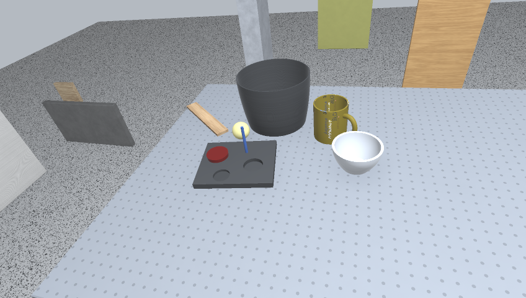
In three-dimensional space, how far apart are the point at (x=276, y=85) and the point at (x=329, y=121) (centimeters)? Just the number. 21.4
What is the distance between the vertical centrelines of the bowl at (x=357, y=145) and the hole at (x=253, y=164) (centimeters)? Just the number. 19.8
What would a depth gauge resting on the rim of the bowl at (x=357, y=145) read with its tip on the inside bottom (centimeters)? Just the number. 4.8
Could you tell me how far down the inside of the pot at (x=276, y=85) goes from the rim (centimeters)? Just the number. 11.6
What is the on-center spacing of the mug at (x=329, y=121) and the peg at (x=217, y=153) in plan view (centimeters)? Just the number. 24.9
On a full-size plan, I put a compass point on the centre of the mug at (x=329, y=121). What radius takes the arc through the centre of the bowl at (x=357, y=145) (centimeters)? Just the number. 11.0
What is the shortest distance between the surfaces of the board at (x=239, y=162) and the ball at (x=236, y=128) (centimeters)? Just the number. 1.2
